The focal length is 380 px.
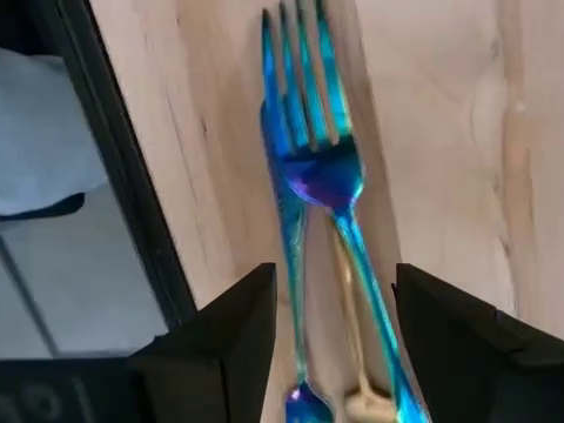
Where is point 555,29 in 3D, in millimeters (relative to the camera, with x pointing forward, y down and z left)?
(98, -50, -74)

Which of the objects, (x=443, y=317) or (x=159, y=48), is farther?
(x=159, y=48)

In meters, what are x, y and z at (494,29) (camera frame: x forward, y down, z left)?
(0.104, -0.052, -0.060)

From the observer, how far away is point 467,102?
0.11 m

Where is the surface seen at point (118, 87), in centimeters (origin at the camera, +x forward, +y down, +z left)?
(15.5, -5.0, 6.5)

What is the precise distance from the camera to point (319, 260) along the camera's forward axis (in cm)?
14.9

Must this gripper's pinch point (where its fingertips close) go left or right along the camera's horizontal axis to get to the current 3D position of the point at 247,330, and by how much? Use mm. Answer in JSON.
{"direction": "left", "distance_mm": 23}

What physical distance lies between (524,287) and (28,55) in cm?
60.3

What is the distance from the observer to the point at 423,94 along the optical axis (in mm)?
116

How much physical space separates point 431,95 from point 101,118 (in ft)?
0.42

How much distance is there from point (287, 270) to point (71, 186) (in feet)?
1.60

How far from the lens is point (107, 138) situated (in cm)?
16.2

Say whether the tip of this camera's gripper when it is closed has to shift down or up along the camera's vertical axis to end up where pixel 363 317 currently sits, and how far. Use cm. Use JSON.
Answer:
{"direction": "down", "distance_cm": 2.4}

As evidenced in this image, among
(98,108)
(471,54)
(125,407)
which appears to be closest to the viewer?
(125,407)

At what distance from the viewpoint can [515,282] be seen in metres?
0.12

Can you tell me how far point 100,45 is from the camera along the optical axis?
15.0 centimetres

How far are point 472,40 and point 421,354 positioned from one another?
0.09 metres

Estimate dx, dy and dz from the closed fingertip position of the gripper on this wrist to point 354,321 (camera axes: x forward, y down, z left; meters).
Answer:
(0.045, 0.026, -0.012)

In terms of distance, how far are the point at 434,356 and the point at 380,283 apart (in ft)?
0.22

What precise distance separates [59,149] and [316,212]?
48.1 cm

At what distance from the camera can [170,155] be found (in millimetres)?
157

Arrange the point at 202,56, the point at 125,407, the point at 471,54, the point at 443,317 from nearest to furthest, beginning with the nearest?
the point at 125,407
the point at 443,317
the point at 471,54
the point at 202,56

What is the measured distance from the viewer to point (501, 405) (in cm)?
5.6

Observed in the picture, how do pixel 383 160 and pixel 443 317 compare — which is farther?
pixel 383 160

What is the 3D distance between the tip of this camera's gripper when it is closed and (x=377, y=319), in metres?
0.05

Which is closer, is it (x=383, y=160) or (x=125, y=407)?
(x=125, y=407)

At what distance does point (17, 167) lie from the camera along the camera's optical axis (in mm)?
507
